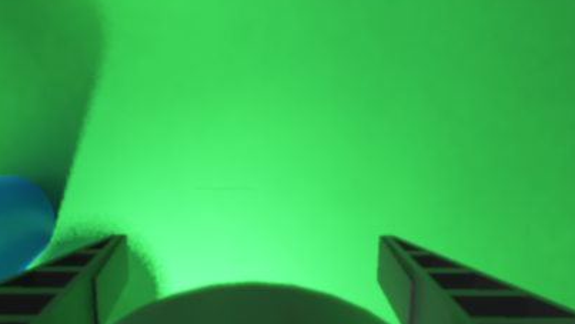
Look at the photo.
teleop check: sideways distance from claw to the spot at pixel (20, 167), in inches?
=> left: 5.3 in
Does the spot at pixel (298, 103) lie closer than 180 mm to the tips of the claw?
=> yes
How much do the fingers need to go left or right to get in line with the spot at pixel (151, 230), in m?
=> left: 0.057 m
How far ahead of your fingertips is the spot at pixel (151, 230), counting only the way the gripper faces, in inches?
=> about 4.0 in
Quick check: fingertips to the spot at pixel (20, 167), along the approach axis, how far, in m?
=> about 0.110 m
